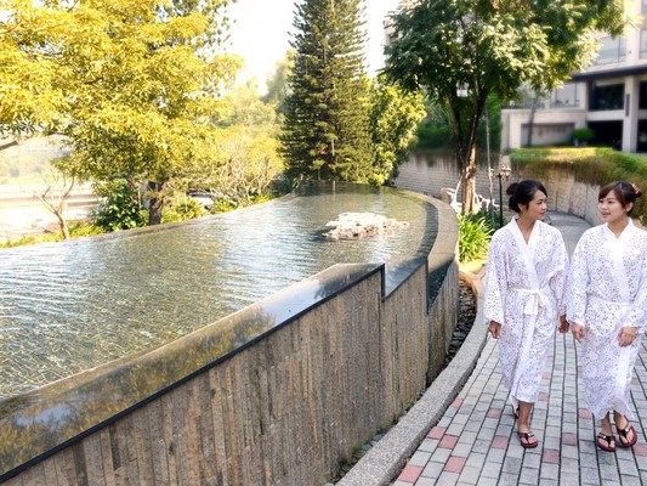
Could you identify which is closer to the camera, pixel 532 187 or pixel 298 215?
pixel 532 187

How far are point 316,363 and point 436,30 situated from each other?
13782 mm

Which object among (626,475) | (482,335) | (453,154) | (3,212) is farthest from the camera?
(3,212)

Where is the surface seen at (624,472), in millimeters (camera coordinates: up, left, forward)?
(-1207, -1588, 3181)

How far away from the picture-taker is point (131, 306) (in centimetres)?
567

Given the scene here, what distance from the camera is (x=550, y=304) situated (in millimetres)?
3597

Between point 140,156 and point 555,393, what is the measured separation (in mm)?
10455

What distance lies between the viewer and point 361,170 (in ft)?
95.4

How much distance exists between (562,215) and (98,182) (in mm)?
16236

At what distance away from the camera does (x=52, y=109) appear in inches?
365

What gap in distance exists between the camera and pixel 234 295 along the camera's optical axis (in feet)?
19.5

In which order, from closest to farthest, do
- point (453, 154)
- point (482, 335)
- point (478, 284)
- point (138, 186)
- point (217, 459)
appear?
point (217, 459) < point (482, 335) < point (478, 284) < point (138, 186) < point (453, 154)

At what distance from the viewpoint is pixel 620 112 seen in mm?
33823

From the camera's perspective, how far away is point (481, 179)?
29.7 m

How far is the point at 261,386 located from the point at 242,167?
74.2ft

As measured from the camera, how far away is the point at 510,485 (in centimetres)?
307

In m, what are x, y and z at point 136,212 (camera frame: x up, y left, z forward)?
(1.09, 6.56, 21.27)

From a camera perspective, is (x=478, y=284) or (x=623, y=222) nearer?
(x=623, y=222)

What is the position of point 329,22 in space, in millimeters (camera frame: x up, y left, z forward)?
(9958, -275, 27327)

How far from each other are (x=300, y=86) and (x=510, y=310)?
1019 inches

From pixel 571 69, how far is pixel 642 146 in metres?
19.1

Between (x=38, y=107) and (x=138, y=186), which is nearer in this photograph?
(x=38, y=107)

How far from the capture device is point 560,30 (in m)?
15.6
